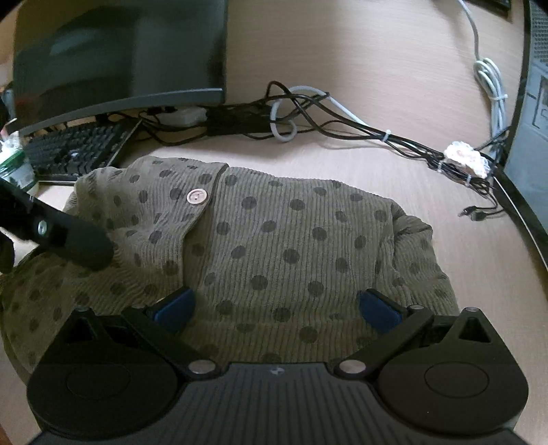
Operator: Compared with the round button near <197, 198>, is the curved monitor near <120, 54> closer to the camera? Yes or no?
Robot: no
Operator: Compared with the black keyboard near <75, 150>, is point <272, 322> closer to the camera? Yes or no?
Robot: yes
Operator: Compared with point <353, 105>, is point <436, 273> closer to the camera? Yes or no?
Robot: yes
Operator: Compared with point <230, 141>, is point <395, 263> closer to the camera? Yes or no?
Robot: yes
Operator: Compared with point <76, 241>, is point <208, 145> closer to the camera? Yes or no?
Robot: no
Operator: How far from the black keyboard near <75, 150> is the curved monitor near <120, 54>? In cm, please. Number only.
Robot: 17.4
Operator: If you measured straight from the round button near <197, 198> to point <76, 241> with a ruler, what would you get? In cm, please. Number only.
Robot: 8.8
